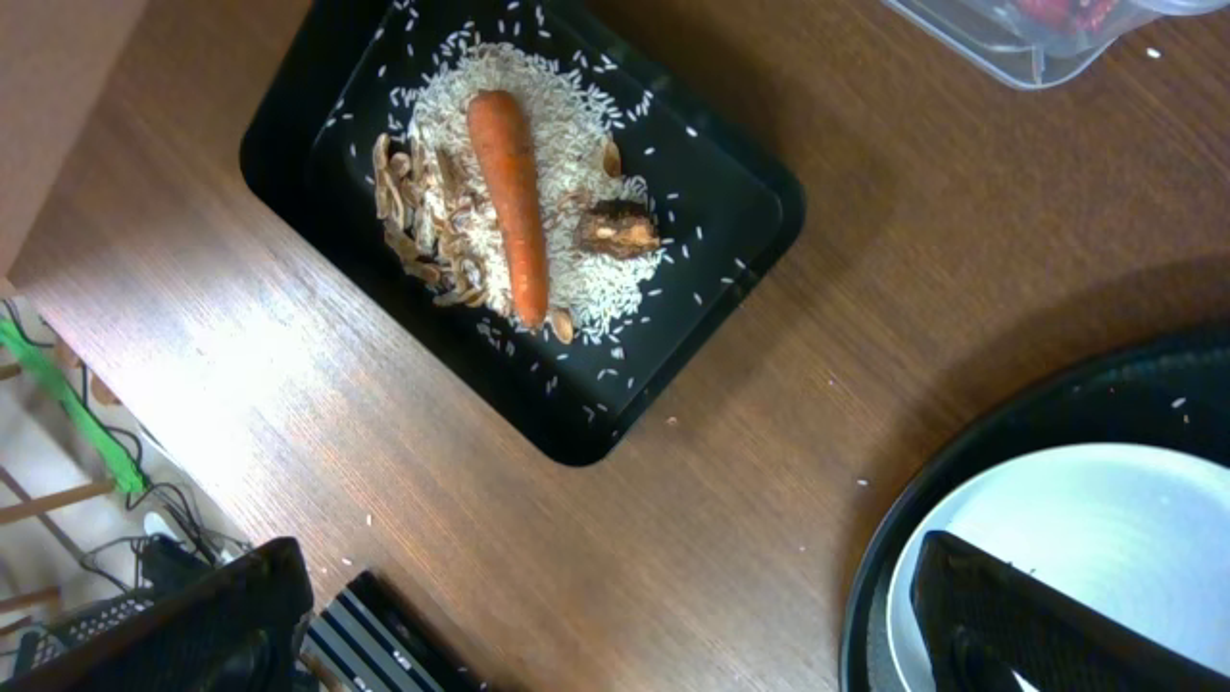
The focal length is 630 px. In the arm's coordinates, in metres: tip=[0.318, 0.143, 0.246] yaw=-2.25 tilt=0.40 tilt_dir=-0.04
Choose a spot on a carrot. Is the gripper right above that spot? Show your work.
Carrot: at (496, 123)
Going straight down, the gripper lands at: (730, 347)
Gap right in the image ≈ -0.119 m
Gap up in the image ≈ 0.116 m
Image right, in the arm's axes = (cos(yaw), sin(yaw)) = (cos(-2.25), sin(-2.25)) = (-0.628, -0.778)
Image up, in the arm's axes = (-sin(yaw), cos(yaw)) = (0.778, -0.628)
Move = gap right * image right + gap up * image up = -0.119 * (-0.628, -0.778) + 0.116 * (0.778, -0.628) = (0.165, 0.020) m
Goal = tip + move = (0.318, 0.143) + (0.165, 0.020) = (0.483, 0.163) m
Distance to move = sqrt(0.165^2 + 0.020^2) = 0.166 m
Lined up (within 0.02 m)? 0.166 >= 0.02, so no
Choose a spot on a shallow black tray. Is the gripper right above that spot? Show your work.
Shallow black tray: at (327, 112)
Going straight down, the gripper lands at: (730, 347)
Gap right in the image ≈ -0.242 m
Gap up in the image ≈ 0.132 m
Image right, in the arm's axes = (cos(yaw), sin(yaw)) = (cos(-2.25), sin(-2.25)) = (-0.628, -0.778)
Image up, in the arm's axes = (-sin(yaw), cos(yaw)) = (0.778, -0.628)
Move = gap right * image right + gap up * image up = -0.242 * (-0.628, -0.778) + 0.132 * (0.778, -0.628) = (0.255, 0.105) m
Goal = tip + move = (0.318, 0.143) + (0.255, 0.105) = (0.573, 0.248) m
Distance to move = sqrt(0.255^2 + 0.105^2) = 0.276 m
Lined up (within 0.02 m)? 0.276 >= 0.02, so no
